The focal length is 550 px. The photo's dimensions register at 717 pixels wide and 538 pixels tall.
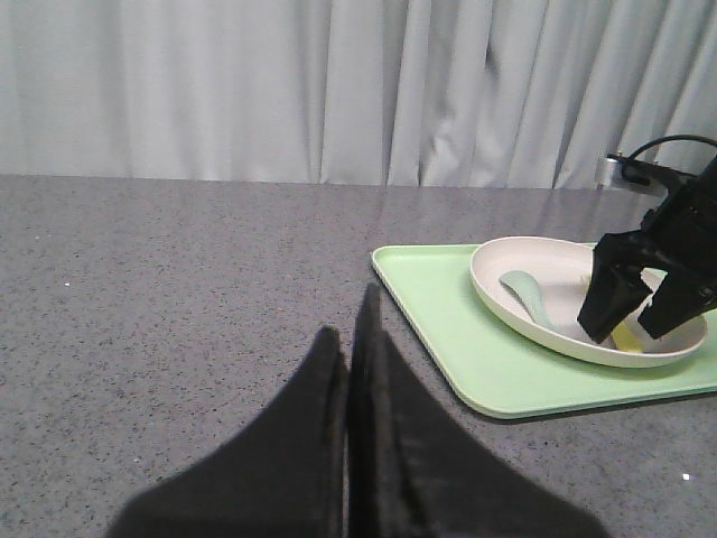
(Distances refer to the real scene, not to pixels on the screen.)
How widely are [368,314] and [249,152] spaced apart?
0.69 meters

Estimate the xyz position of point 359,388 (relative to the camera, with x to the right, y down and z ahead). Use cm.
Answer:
(0.0, 2.7, 10.5)

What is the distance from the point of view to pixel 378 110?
0.79 metres

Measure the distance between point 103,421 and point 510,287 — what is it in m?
0.39

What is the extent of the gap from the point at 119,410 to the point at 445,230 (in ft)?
1.52

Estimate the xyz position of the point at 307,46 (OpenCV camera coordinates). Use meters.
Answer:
(-0.069, -0.261, 0.727)

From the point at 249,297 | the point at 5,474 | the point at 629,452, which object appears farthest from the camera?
the point at 249,297

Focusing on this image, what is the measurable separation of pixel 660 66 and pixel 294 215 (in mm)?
646

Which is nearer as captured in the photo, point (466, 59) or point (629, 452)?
point (629, 452)

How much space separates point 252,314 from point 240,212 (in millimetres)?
230

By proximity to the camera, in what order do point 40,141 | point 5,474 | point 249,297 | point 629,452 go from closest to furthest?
point 5,474, point 629,452, point 249,297, point 40,141

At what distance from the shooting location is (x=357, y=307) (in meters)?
0.52

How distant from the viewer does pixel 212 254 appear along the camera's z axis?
0.57 metres

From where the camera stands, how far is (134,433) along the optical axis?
0.35 meters

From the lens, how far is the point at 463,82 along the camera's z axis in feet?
2.65

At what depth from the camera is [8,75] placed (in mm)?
640

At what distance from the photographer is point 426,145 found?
0.86m

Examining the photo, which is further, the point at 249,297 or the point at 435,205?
the point at 435,205

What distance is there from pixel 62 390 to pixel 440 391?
10.55 inches

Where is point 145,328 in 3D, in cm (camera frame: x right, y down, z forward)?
(-17.3, 6.8, 44.5)

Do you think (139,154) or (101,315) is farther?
(139,154)

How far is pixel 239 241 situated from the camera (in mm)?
612

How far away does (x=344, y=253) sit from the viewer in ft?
2.02
